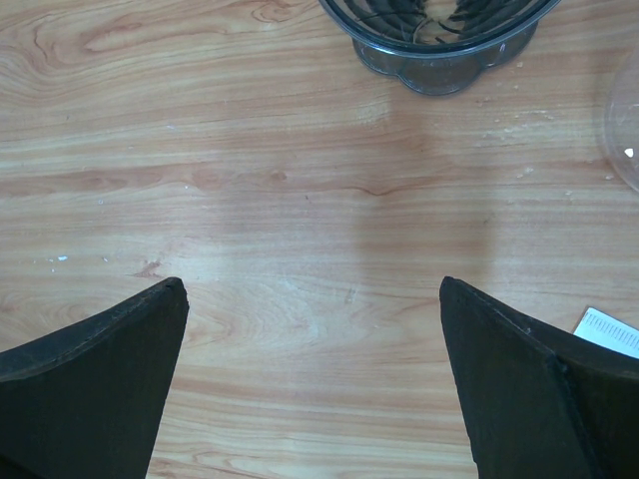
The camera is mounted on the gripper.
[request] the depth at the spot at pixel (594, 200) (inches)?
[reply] 8.4 inches from the camera.
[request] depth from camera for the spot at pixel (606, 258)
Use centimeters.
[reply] The spot at pixel (606, 258) sits about 21.5 centimeters away.
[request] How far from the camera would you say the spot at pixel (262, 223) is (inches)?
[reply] Close to 10.4 inches.
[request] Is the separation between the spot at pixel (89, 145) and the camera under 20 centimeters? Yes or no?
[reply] No
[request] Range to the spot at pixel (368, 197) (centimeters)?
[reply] Around 24.4 centimeters.
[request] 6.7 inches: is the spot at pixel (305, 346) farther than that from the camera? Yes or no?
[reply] Yes
